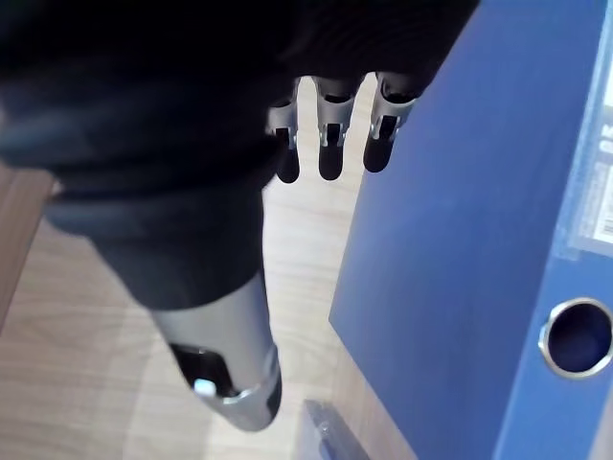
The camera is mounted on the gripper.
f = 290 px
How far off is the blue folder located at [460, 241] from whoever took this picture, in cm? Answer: Maybe 15.4 cm.
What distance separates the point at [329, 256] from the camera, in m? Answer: That's 0.388 m.
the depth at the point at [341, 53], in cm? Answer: Maybe 6.3 cm.
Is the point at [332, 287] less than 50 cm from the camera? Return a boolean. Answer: True
